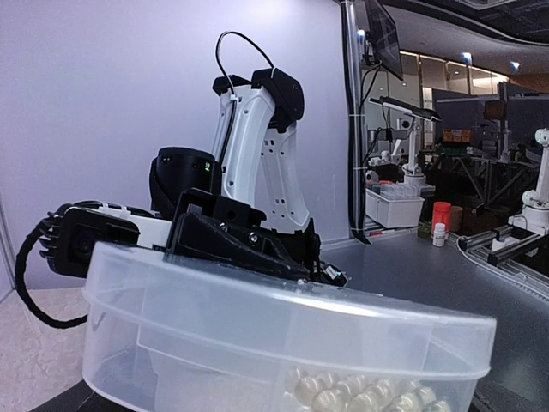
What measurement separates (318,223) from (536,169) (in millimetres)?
2931

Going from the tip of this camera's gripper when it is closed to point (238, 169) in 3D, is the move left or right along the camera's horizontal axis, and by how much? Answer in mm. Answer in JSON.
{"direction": "left", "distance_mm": 42}

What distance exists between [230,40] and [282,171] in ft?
1.37

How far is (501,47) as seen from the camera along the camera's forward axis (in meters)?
3.66

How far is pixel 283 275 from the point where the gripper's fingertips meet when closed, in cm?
6.4

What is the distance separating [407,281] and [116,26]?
910mm

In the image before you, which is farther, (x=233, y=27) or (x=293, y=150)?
(x=233, y=27)

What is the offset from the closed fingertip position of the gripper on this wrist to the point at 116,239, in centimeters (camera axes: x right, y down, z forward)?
(-8.5, -3.3, 5.0)

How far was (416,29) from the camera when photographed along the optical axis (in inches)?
148.71

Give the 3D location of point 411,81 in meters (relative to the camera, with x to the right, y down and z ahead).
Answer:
(2.220, -2.052, 4.336)

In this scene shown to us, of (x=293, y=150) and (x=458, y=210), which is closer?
(x=293, y=150)

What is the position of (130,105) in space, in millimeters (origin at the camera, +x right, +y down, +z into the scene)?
(-349, -244, 647)

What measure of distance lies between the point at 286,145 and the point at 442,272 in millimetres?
467

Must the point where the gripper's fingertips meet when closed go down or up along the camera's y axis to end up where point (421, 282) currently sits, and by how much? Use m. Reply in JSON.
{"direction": "down", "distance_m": 0.112}

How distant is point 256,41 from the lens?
2.254ft

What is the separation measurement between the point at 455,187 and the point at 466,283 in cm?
357.9

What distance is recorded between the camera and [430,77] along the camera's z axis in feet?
14.41

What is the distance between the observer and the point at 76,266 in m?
0.12

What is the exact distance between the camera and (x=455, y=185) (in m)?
3.50

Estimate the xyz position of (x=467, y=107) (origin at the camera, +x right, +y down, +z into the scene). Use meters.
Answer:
(2.482, -1.281, 3.248)

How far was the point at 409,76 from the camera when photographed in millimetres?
4317

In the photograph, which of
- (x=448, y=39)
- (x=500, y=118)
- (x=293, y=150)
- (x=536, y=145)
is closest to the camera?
(x=293, y=150)

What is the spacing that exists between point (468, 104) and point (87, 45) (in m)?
4.07

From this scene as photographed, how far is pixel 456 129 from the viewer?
3426 mm

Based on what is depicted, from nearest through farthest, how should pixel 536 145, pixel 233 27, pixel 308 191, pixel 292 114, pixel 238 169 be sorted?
1. pixel 238 169
2. pixel 292 114
3. pixel 233 27
4. pixel 308 191
5. pixel 536 145

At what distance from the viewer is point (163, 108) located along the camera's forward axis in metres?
0.67
